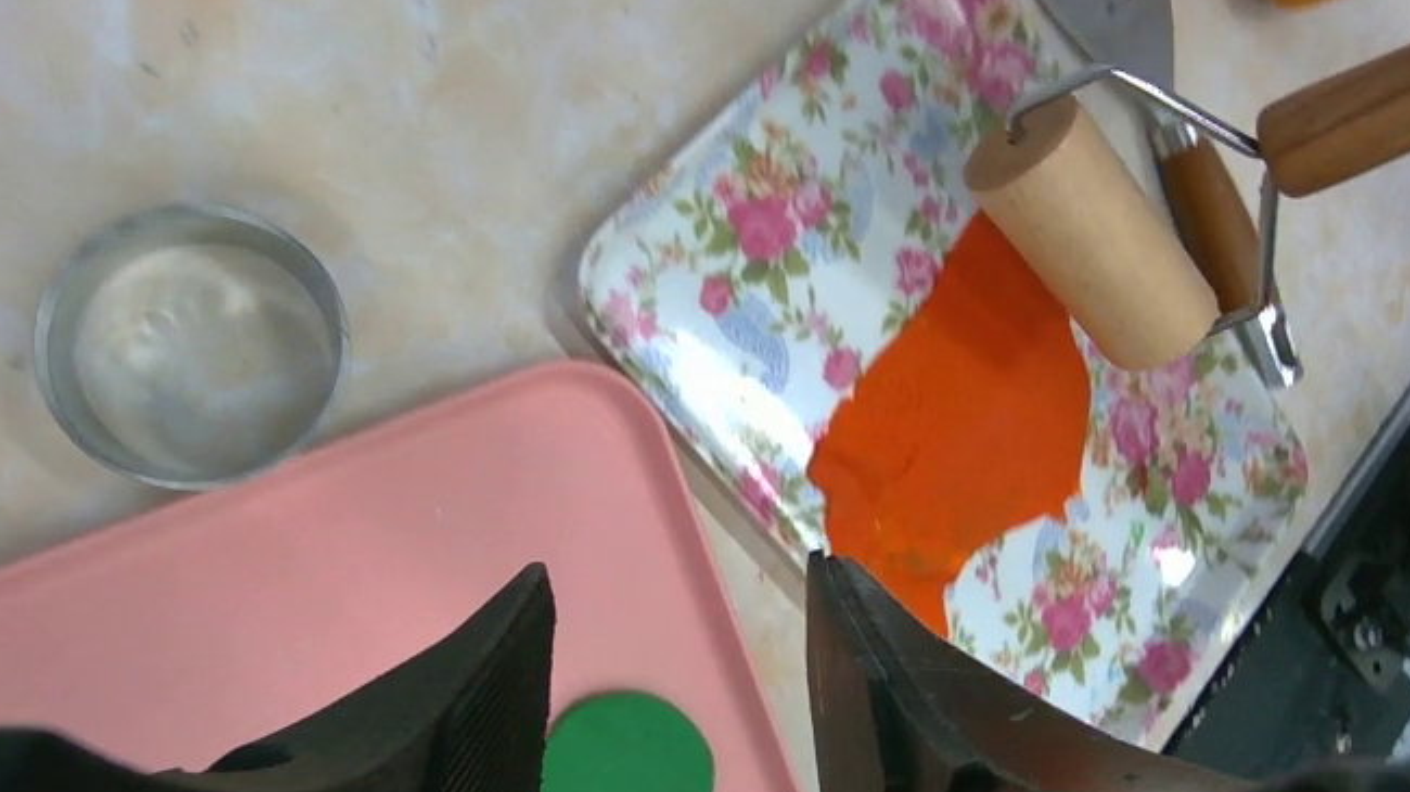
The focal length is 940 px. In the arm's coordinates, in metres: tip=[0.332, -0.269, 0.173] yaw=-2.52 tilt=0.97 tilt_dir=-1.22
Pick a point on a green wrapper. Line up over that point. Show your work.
Green wrapper: at (627, 780)
Going straight down, the gripper lands at: (508, 543)
Gap right in the image ~ 0.040 m
Gap up in the image ~ -0.077 m
Image right, in the arm's axes = (cos(yaw), sin(yaw)) = (cos(-2.52), sin(-2.52)) = (-0.813, -0.582)
Image up, in the arm's axes = (-sin(yaw), cos(yaw)) = (0.582, -0.813)
Move = gap right * image right + gap up * image up = 0.040 * (-0.813, -0.582) + (-0.077) * (0.582, -0.813) = (-0.077, 0.039) m
Goal = tip + move = (0.332, -0.269) + (-0.077, 0.039) = (0.255, -0.230) m
Distance to move = sqrt((-0.077)**2 + 0.039**2) = 0.086 m
Lined up to begin with (within 0.02 m)? 0.086 >= 0.02, so no
